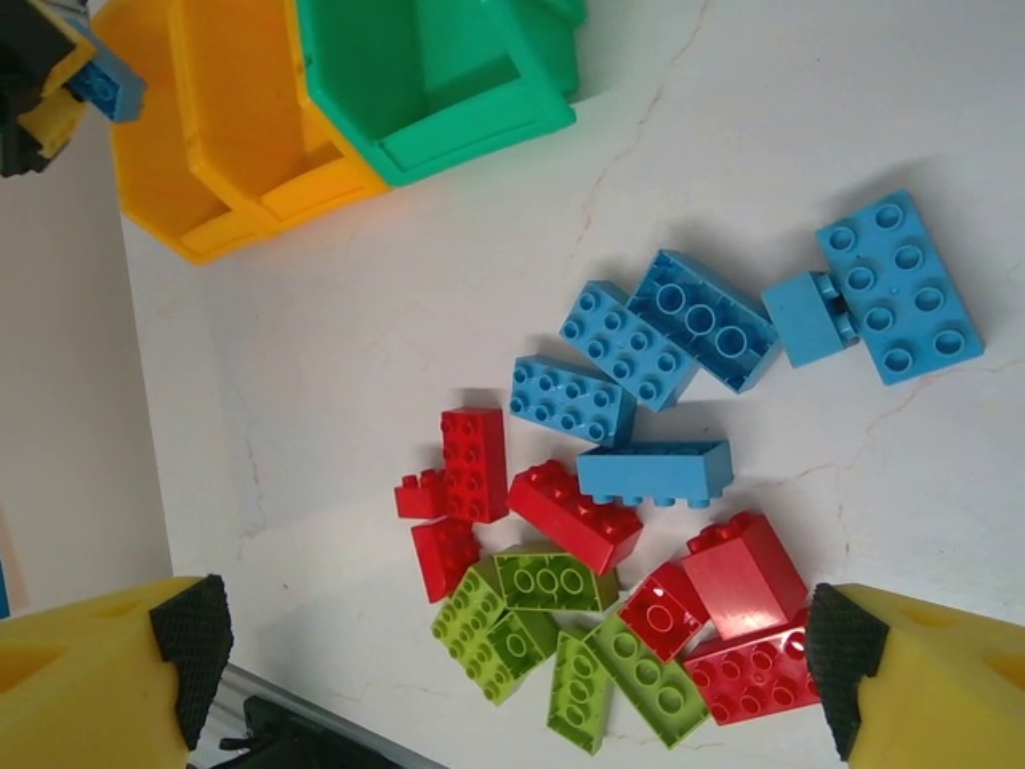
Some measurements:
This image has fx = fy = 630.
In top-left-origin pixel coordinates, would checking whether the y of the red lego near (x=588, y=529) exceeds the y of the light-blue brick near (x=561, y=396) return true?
yes

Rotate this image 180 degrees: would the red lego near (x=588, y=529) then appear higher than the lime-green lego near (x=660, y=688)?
no

